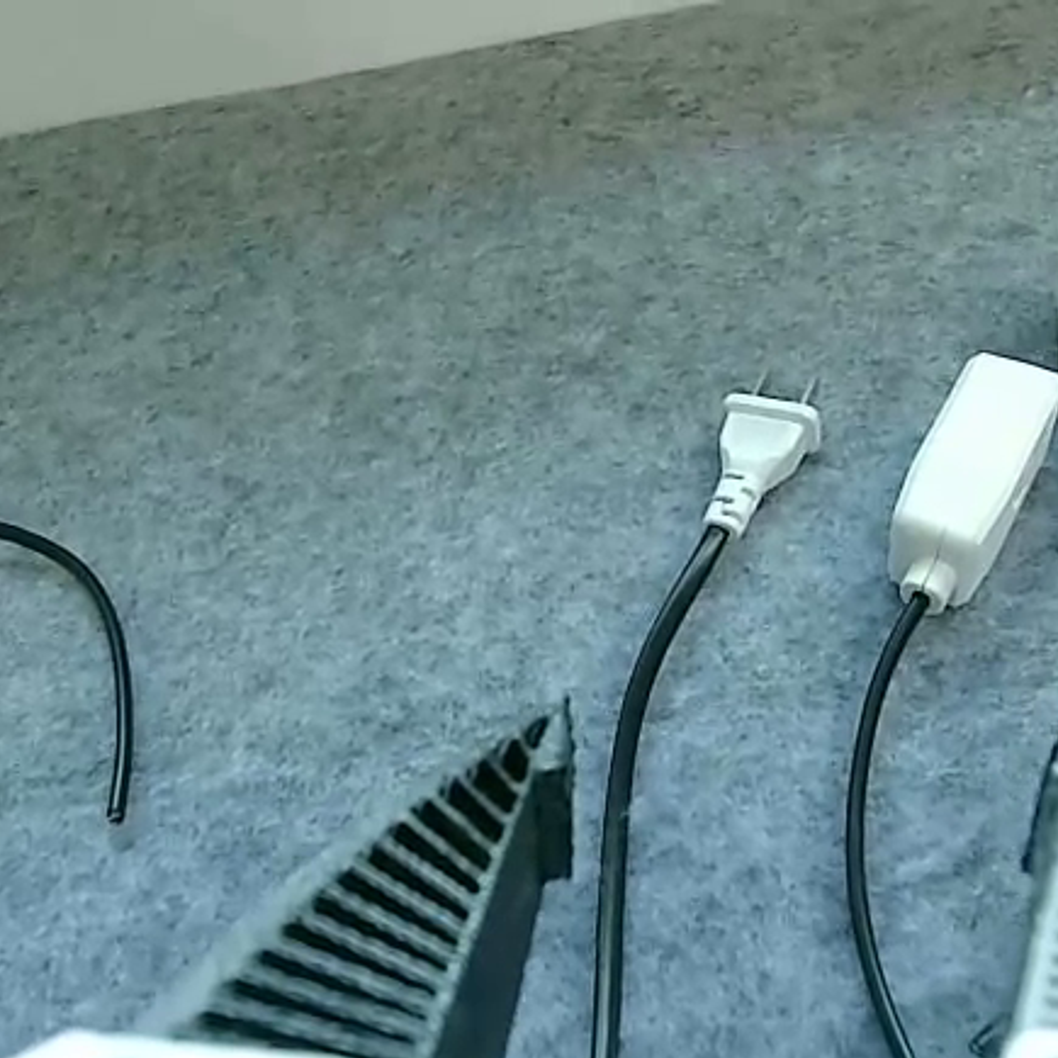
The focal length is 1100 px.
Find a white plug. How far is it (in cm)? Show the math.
Pixel: (988, 443)
Endpoints: (914, 594), (1024, 366)
Apparent span = sqrt((1024 - 914)^2 + (594 - 366)^2) = 253 px
Real span ≈ 5.4 cm
Depth = focal length * real span / apparent span = 1100 * 5.4 / 253 = 23.5 cm
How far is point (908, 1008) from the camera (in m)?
0.186
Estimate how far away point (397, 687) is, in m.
0.240
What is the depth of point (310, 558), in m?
0.267
